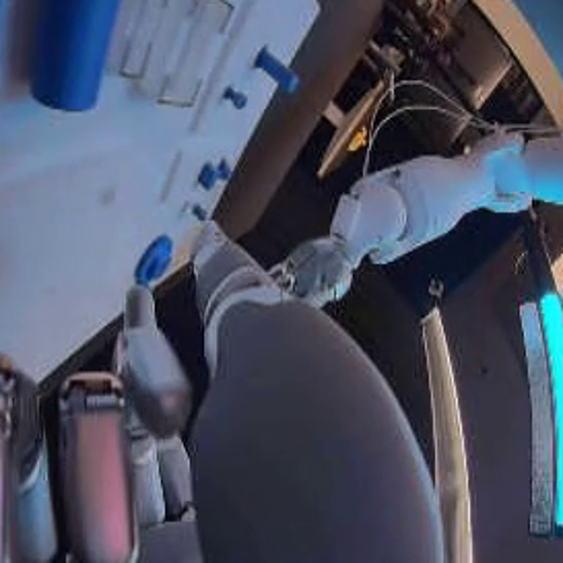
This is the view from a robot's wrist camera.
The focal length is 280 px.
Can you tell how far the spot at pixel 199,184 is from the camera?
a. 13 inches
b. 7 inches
a. 13 inches
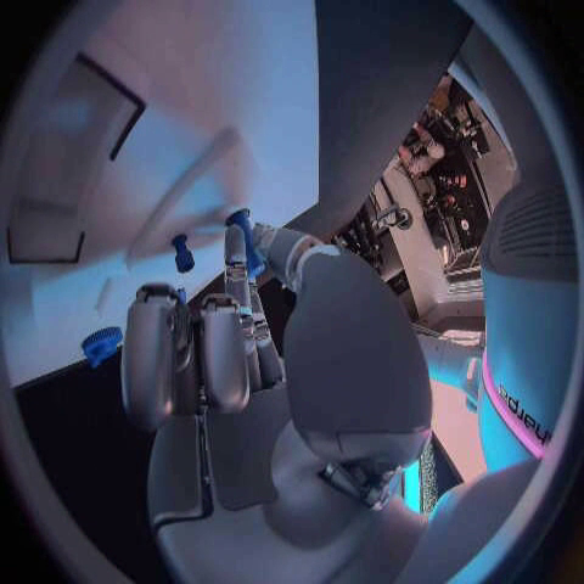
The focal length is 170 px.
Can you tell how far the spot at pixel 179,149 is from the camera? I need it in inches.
2 inches
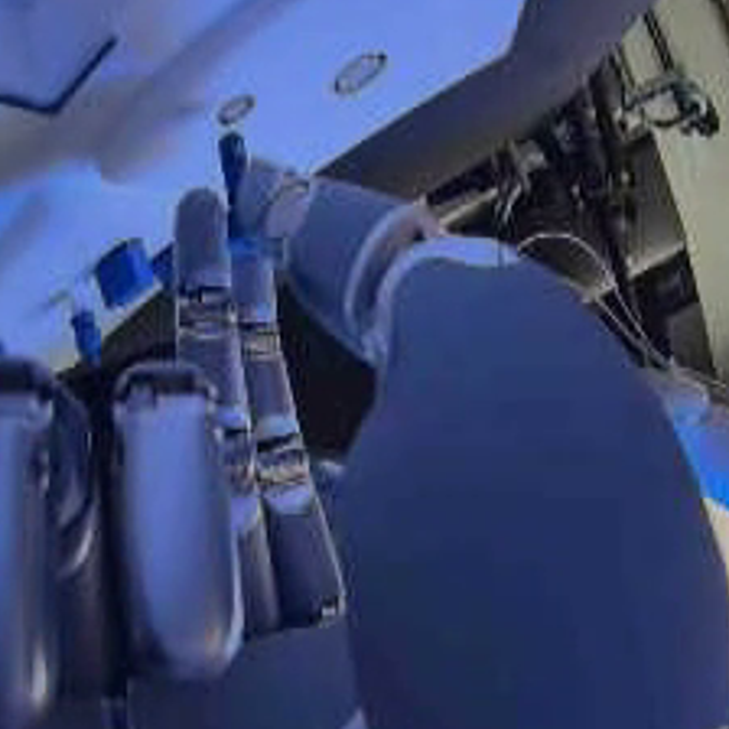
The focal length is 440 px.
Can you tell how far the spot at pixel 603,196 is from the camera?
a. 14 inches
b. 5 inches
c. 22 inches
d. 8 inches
c. 22 inches
